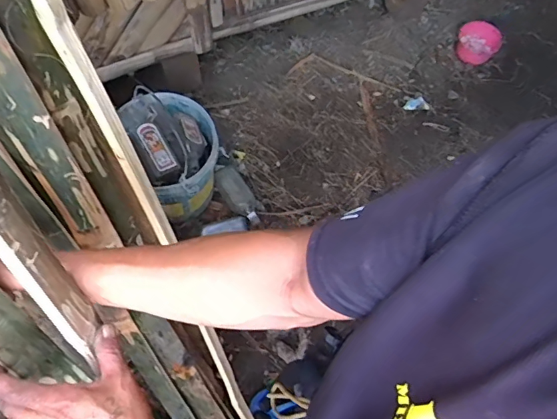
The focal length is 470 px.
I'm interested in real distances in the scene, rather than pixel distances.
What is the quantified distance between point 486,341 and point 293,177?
1480 mm

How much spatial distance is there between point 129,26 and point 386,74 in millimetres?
1060

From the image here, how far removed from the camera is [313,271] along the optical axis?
0.355 meters

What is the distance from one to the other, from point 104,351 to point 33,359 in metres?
0.086

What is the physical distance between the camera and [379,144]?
5.893 feet

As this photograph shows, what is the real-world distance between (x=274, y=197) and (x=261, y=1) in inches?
25.28

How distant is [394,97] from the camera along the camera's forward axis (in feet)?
6.233

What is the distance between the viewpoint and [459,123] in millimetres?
1883

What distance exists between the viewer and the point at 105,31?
131.5 centimetres

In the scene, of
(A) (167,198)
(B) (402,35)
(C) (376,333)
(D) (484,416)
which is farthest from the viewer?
(B) (402,35)

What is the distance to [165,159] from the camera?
1264mm

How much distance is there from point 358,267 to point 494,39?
213.3 cm

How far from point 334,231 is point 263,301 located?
0.309 feet

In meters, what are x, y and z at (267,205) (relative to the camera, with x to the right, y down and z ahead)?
(-0.038, -0.015, 1.629)

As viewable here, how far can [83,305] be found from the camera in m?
0.422

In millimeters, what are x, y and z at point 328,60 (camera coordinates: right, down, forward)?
(207, -612, 1927)

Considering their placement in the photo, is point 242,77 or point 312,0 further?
point 242,77

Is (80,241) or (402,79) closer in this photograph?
(80,241)

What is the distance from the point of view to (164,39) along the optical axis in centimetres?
143.0

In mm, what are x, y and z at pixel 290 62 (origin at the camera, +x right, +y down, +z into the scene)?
(50, -599, 1911)

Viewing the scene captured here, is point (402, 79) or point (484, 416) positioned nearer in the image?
point (484, 416)

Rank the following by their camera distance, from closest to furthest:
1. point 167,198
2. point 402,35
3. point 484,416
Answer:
point 484,416, point 167,198, point 402,35

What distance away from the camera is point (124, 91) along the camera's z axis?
64.57 inches
